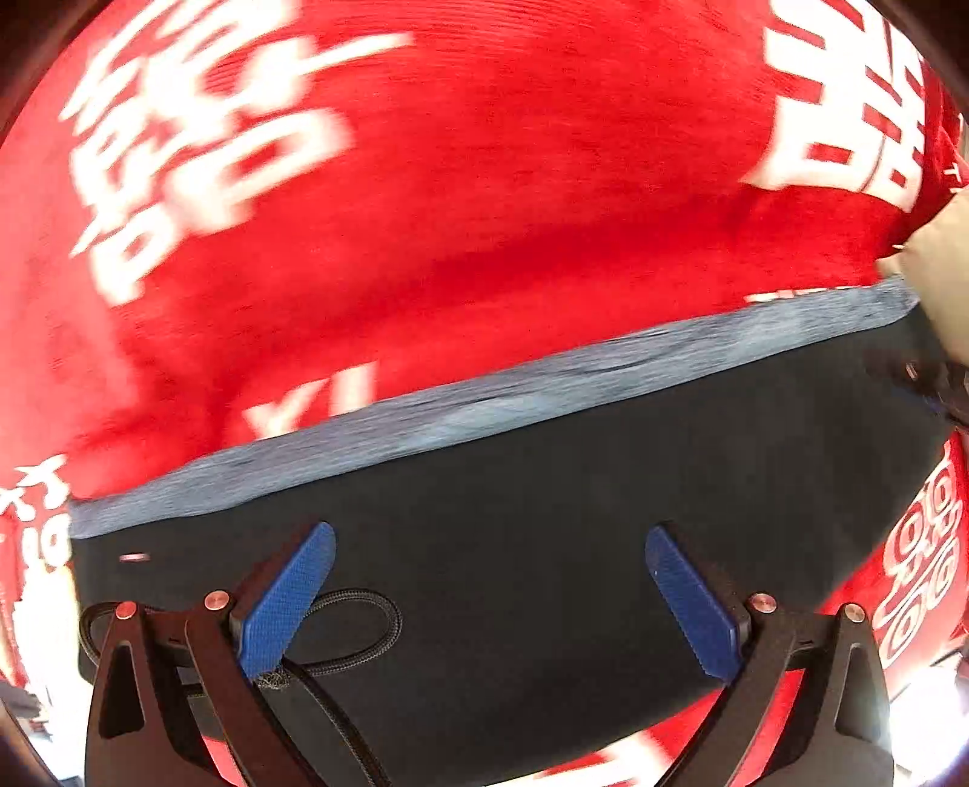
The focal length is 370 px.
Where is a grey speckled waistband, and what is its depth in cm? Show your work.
Position in the image: (644, 362)
Opposite edges: (483, 376), (498, 433)
Apparent span = sqrt((498 - 483)**2 + (433 - 376)**2) = 59 px
Actual span ~ 2.6 cm
Depth = focal length * actual span / apparent span = 370 * 2.6 / 59 = 16.3 cm
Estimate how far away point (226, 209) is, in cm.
10.3
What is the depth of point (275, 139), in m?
0.088
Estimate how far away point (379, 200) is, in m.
0.130
